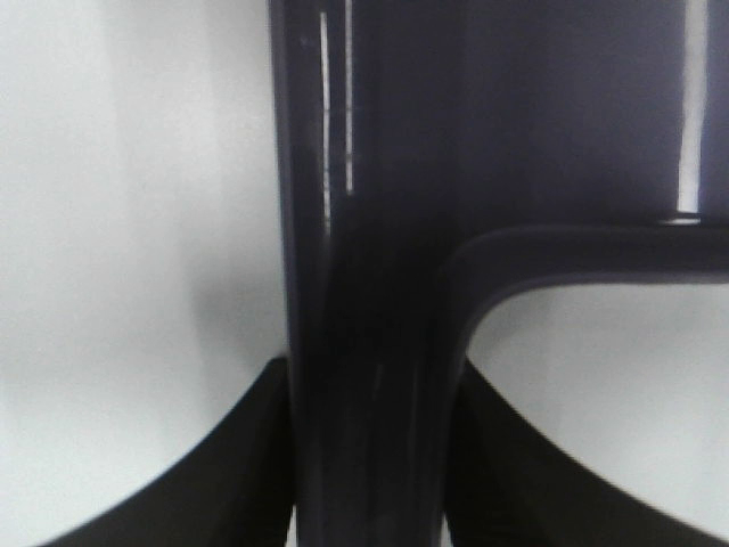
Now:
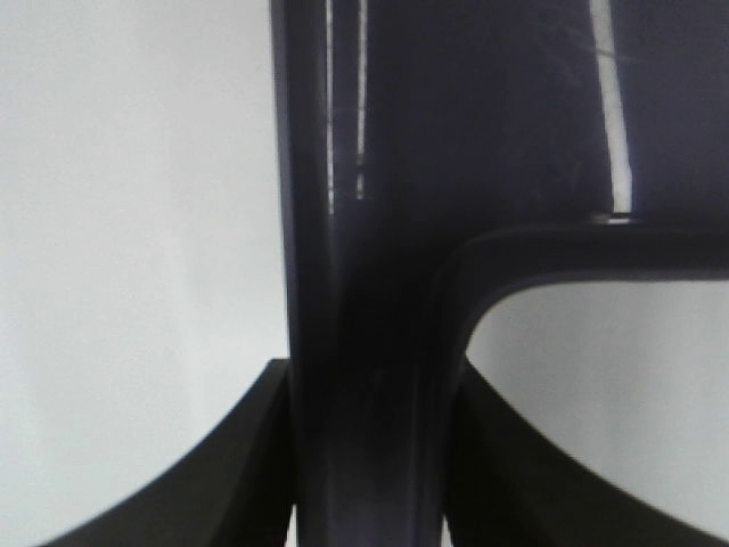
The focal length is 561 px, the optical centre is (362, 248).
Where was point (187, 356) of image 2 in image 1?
out of view
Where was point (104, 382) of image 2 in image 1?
out of view
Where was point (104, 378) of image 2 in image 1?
out of view
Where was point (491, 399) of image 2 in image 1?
on the gripper
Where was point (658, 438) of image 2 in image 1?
out of view
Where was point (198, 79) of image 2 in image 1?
out of view
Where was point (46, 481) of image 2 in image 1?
out of view
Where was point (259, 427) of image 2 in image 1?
on the gripper
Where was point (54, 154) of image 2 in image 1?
out of view
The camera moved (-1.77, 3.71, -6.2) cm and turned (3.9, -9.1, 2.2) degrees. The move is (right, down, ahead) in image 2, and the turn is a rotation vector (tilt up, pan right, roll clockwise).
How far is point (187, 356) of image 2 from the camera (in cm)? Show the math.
Match in image 1: out of view, so can't triangulate
Depth by eye ≈ 20.0 cm
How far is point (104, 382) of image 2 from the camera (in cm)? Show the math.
Match in image 1: out of view, so can't triangulate
Depth by eye ≈ 20.7 cm
